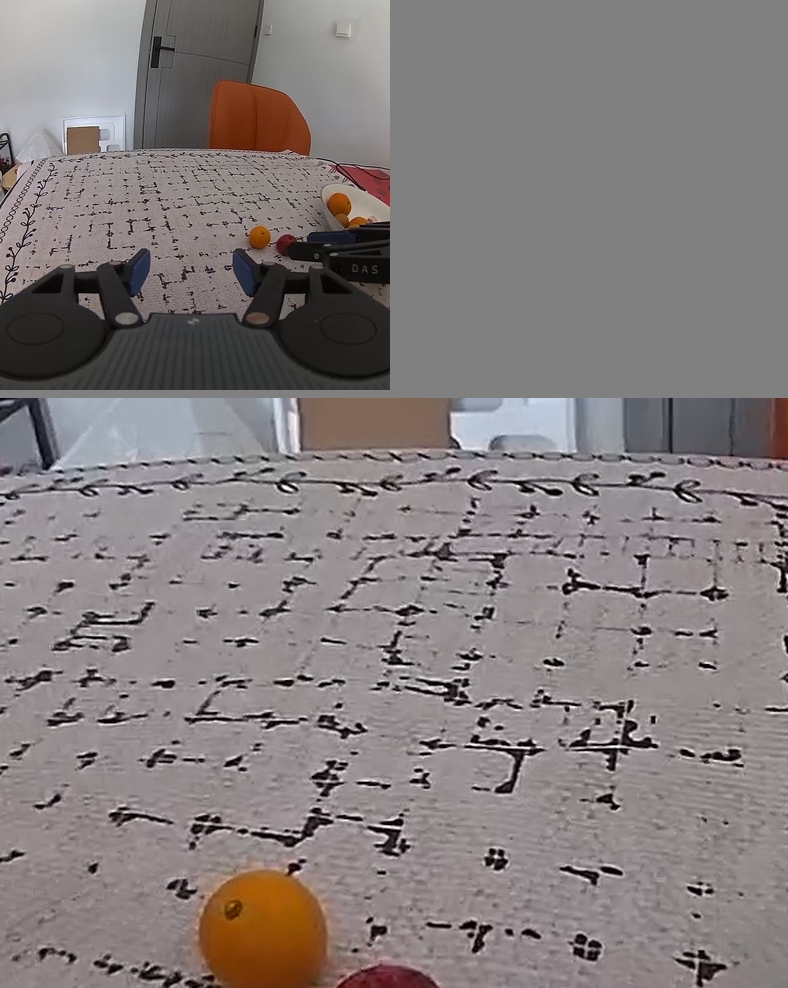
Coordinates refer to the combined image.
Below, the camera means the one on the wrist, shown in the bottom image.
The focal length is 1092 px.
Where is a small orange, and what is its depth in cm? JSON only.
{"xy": [263, 935], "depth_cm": 20.0}
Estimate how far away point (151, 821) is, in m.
0.250
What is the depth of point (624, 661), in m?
0.288
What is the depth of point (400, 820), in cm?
24.3
